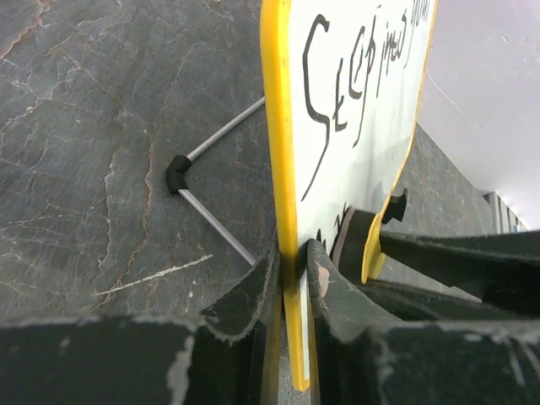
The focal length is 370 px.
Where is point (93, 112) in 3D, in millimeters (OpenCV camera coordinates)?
(-101, -52, 217)

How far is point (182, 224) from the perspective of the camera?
224mm

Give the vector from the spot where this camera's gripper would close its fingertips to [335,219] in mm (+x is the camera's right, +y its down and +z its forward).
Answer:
(20, -11, 16)

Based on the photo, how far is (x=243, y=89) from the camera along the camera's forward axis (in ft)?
0.986

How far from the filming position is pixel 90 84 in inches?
8.74

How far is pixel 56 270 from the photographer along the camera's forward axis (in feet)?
0.582

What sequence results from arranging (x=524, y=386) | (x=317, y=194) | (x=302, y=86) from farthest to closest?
1. (x=317, y=194)
2. (x=302, y=86)
3. (x=524, y=386)

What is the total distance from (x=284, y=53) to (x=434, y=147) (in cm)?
46.5

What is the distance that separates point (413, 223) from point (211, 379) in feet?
1.247

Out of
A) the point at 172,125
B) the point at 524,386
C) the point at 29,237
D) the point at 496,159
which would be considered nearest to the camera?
the point at 524,386

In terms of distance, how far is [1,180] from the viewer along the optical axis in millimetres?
178

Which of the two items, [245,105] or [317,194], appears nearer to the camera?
[317,194]

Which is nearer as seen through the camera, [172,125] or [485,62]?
[172,125]

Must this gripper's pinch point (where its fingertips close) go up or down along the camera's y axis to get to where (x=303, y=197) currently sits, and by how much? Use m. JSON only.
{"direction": "up", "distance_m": 0.021}

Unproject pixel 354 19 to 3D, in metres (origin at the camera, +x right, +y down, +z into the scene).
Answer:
(0.032, -0.069, 0.134)

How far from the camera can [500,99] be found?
0.470 m

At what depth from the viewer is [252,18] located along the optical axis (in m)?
0.345

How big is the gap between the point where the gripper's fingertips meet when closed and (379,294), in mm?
61

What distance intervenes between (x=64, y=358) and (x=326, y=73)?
110 mm

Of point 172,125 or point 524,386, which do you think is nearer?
point 524,386

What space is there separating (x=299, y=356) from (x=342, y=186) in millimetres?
84

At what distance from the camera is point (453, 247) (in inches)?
6.92

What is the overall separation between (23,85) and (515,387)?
0.785ft

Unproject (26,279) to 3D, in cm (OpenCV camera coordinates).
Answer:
(-10.8, 3.4, 17.0)

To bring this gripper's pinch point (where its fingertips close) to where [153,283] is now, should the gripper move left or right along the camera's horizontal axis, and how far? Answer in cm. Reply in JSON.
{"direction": "left", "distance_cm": 7.3}

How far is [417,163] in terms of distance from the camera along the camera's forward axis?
17.48 inches

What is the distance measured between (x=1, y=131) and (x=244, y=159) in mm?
142
